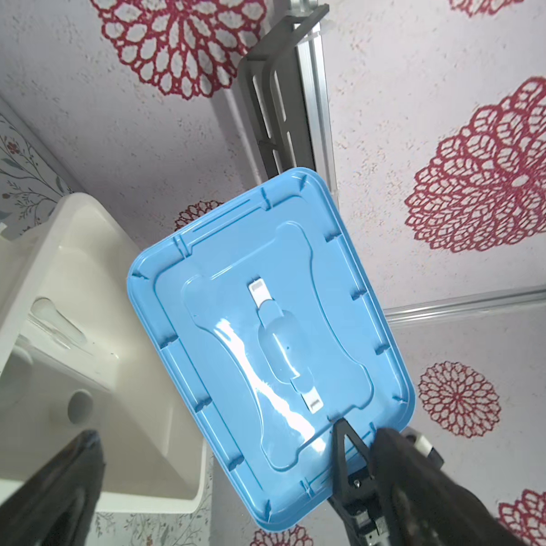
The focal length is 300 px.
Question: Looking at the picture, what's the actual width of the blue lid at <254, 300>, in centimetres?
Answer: 24.1 cm

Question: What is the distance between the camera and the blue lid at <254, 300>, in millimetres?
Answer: 332 mm

